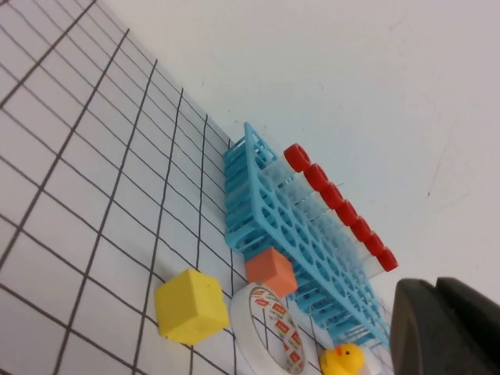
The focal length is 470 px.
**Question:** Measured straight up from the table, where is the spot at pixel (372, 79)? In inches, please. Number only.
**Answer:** 8

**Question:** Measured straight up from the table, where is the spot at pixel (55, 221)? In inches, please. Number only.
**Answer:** 0

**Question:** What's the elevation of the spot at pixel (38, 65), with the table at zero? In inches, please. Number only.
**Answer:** 0

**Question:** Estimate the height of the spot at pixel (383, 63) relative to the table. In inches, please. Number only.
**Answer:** 9

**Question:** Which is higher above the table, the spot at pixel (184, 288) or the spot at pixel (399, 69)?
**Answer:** spot at pixel (399, 69)

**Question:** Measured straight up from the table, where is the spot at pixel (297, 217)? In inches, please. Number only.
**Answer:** 2

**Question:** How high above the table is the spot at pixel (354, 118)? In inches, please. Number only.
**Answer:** 6

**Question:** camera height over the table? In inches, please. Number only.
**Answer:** 7

